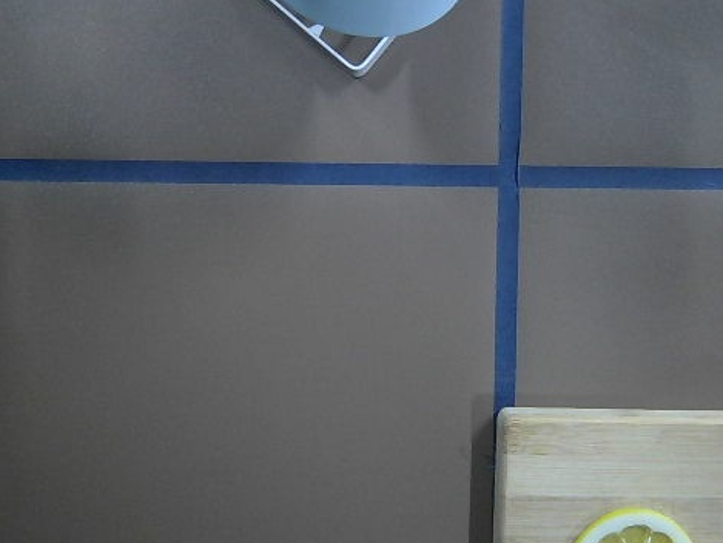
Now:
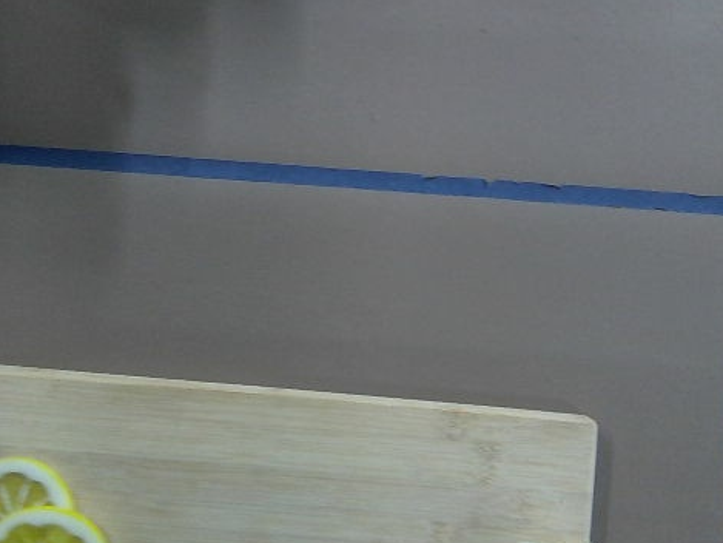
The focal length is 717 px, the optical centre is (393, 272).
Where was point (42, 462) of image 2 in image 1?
[659, 511]
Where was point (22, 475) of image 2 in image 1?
[644, 528]
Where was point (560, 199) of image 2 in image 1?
out of view
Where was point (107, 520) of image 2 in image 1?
out of view
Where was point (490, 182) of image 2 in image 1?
out of view
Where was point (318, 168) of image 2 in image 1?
out of view
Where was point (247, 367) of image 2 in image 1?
out of view
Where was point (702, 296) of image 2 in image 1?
out of view
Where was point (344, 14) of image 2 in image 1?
out of view
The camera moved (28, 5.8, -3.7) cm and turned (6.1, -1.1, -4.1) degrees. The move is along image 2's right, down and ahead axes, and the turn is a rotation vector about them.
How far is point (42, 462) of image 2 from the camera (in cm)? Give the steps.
Same point in image 1: (659, 511)
Lens distortion: small
Without the rotation = (659, 511) rotated by (-6.1, 1.1, 4.1) degrees = (665, 622)
Disparity in x = 665 - 42 = 623 px
Pixels from centre = 665 - 393 = 272 px
Depth = (focal length * move right - pixels from centre * move ahead) / disparity = (717 * 28 - 272 * (-3.7)) / 623 = (20076 - (-1006.4)) / 623 = 21082.4 / 623 = 33.8 cm
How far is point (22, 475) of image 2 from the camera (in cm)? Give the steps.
Same point in image 1: (644, 528)
Lens distortion: small
Without the rotation = (644, 528) rotated by (-6.1, 1.1, 4.1) degrees = (649, 639)
Disparity in x = 649 - 22 = 627 px
Pixels from centre = 649 - 393 = 256 px
Depth = (focal length * move right - pixels from centre * move ahead) / disparity = (717 * 28 - 256 * (-3.7)) / 627 = (20076 - (-947.2)) / 627 = 21023.2 / 627 = 33.5 cm
